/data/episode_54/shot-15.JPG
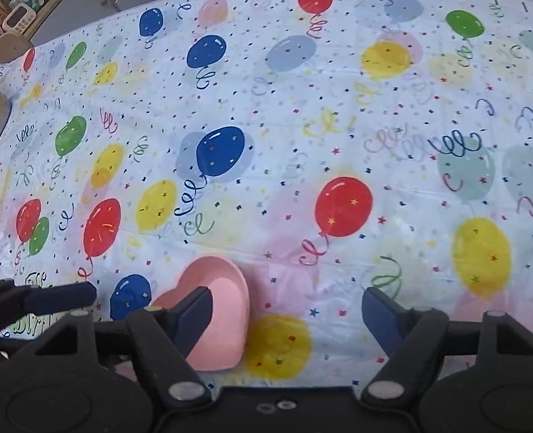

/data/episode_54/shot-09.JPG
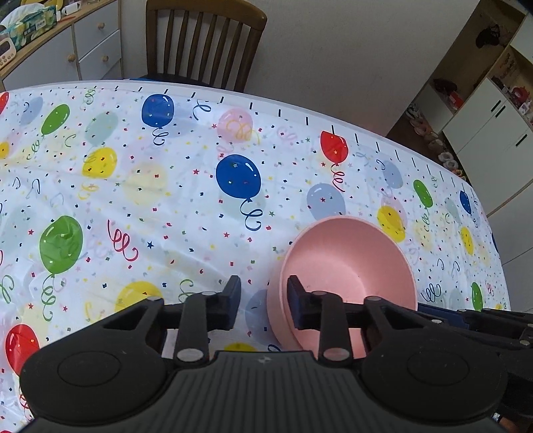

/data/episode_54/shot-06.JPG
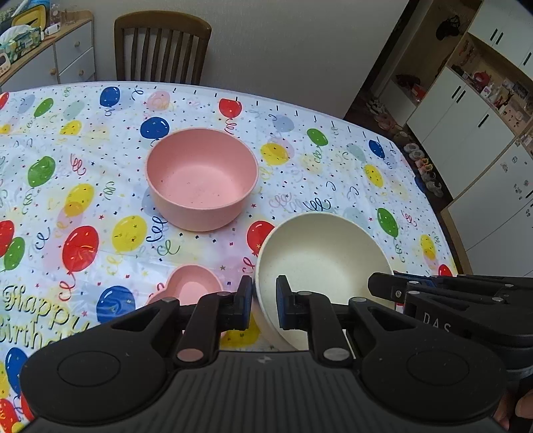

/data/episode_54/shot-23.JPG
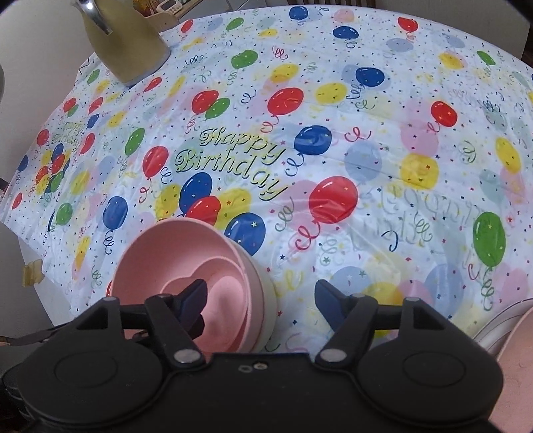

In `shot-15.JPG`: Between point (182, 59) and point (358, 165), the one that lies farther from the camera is point (182, 59).
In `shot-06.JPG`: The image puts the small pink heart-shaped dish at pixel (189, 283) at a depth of 0.216 m.
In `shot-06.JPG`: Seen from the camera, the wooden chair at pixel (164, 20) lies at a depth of 0.654 m.
